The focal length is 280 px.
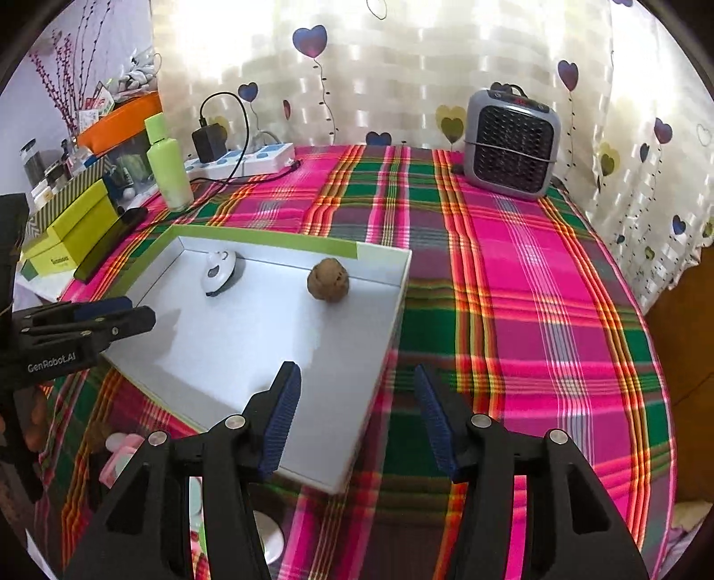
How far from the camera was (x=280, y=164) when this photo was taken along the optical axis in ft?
1.206

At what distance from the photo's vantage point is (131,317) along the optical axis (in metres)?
0.140

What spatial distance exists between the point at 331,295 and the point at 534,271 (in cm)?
17.8

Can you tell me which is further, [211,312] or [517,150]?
[517,150]

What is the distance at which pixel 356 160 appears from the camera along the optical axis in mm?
377

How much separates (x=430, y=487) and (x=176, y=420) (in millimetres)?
158

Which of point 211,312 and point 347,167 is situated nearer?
point 211,312

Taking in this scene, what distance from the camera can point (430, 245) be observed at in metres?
0.233

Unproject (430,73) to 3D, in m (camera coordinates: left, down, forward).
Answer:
(-0.128, -0.383, 0.335)

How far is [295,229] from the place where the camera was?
0.260 m

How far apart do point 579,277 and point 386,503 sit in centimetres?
25.1

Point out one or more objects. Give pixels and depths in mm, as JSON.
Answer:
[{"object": "heater", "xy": [511, 145], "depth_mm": 242}, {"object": "plaid cloth", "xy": [513, 290], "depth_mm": 191}]

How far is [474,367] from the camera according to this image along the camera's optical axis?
15.4cm

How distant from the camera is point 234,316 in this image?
192 millimetres

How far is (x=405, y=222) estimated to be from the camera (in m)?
0.254

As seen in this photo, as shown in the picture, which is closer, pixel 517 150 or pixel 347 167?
pixel 517 150

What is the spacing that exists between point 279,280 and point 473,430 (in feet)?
0.590

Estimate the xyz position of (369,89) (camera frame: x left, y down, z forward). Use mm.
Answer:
(-24, -357, 368)
